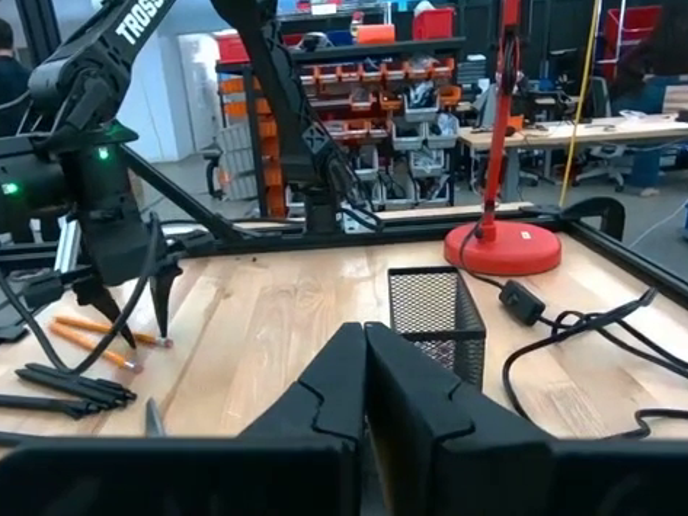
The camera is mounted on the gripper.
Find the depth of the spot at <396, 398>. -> 0.074 meters.
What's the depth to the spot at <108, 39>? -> 0.408 meters.
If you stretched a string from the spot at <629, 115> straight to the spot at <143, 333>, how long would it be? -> 2.790 meters.
